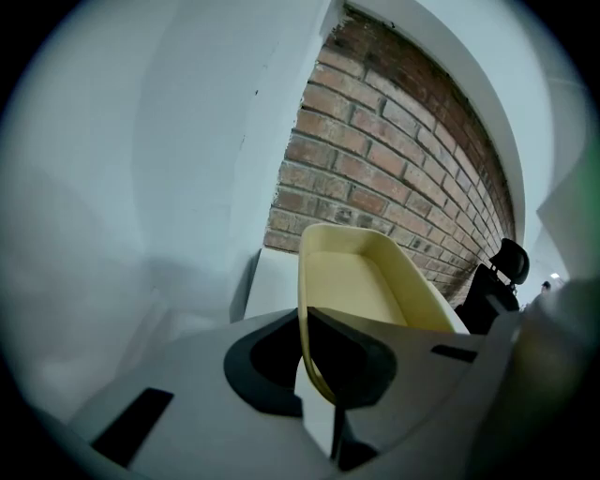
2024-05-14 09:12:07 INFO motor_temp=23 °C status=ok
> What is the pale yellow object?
A shallow tray or container
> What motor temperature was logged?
23 °C
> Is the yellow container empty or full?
The yellow container looks empty.
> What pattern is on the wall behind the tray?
Reddish-brown bricks with mortar lines
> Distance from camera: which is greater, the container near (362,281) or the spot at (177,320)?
I think the spot at (177,320).
